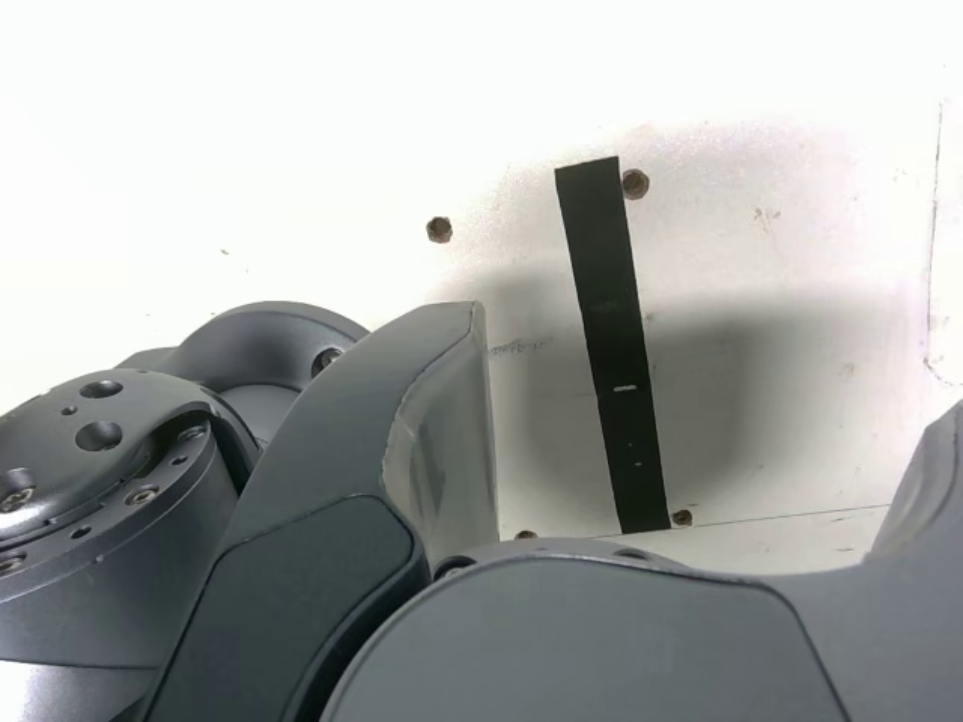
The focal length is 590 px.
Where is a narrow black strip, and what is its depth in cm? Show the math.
Pixel: (610, 346)
Edges: (588, 350), (645, 342)
Apparent span = sqrt((645 - 588)^2 + (350 - 342)^2) = 58 px
True span ≈ 2.0 cm
Depth = focal length * true span / apparent span = 590 * 2.0 / 58 = 20.3 cm
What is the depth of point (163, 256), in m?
0.210
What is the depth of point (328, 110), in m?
0.184
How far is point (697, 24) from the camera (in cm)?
16.4
